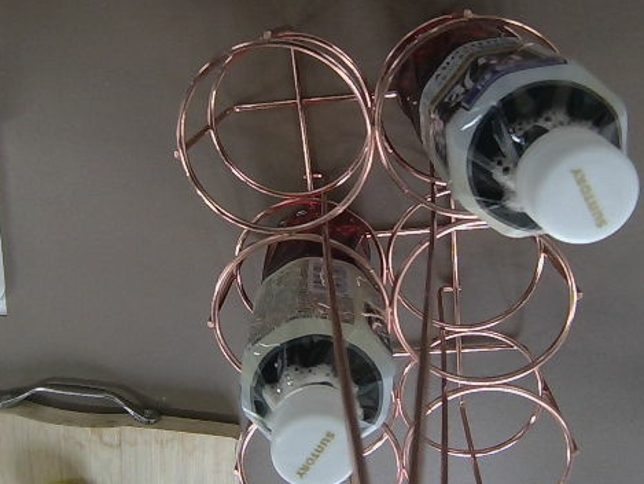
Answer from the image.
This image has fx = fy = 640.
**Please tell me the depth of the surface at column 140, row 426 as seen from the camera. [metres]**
0.462 metres

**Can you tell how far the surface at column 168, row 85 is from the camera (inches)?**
15.3 inches

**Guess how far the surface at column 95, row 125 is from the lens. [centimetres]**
40.0 centimetres

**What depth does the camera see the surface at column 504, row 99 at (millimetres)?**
215 millimetres

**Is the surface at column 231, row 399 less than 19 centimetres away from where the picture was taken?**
no

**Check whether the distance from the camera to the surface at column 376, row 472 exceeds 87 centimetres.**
no

